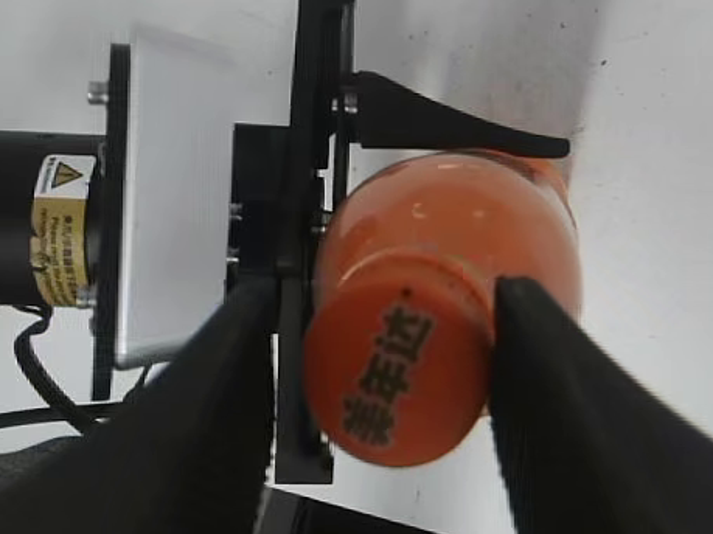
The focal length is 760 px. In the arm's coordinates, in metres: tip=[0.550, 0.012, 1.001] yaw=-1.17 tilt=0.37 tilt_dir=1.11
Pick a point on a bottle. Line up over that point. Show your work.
Bottle: at (427, 309)
Spot straight below the gripper: (384, 336)
Gap right in the picture ≈ 0.007 m
Gap up in the picture ≈ 0.007 m
Picture right, in the arm's axes = (cos(yaw), sin(yaw)) = (cos(-1.17), sin(-1.17)) = (0.390, -0.921)
Picture up, in the arm's axes = (-sin(yaw), cos(yaw)) = (0.921, 0.390)
Move = gap right · picture right + gap up · picture up = 0.007 · (0.390, -0.921) + 0.007 · (0.921, 0.390) = (0.009, -0.004) m
New position = tip + move = (0.550, 0.012) + (0.009, -0.004) = (0.559, 0.008) m
Length of the move = √(0.009² + (-0.004)²) = 0.010 m
Already lined up (within 0.02 m)? 0.010 < 0.02, so yes
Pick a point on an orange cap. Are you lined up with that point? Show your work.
Orange cap: at (399, 337)
Spot straight below the gripper: (384, 336)
Gap right in the picture ≈ 0.003 m
Gap up in the picture ≈ 0.003 m
Picture right, in the arm's axes = (cos(yaw), sin(yaw)) = (cos(-1.17), sin(-1.17)) = (0.390, -0.921)
Picture up, in the arm's axes = (-sin(yaw), cos(yaw)) = (0.921, 0.390)
Move = gap right · picture right + gap up · picture up = 0.003 · (0.390, -0.921) + 0.003 · (0.921, 0.390) = (0.004, -0.002) m
New position = tip + move = (0.550, 0.012) + (0.004, -0.002) = (0.554, 0.010) m
Length of the move = √(0.004² + (-0.002)²) = 0.004 m
Lined up (within 0.02 m)? 0.004 < 0.02, so yes
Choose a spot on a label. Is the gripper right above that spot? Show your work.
Label: at (58, 260)
Spot straight below the gripper: (384, 336)
Gap right in the picture ≈ -0.113 m
Gap up in the picture ≈ -0.013 m (as if seen from straight overhead; perspective puts the point's pixel above the landing spot)
Picture right, in the arm's axes = (cos(yaw), sin(yaw)) = (cos(-1.17), sin(-1.17)) = (0.390, -0.921)
Picture up, in the arm's axes = (-sin(yaw), cos(yaw)) = (0.921, 0.390)
Move = gap right · picture right + gap up · picture up = -0.113 · (0.390, -0.921) + (-0.013) · (0.921, 0.390) = (-0.056, 0.099) m
New position = tip + move = (0.550, 0.012) + (-0.056, 0.099) = (0.494, 0.111) m
Length of the move = √((-0.056)² + 0.099²) = 0.114 m
Lined up (within 0.02 m)? 0.114 ≥ 0.02, so no
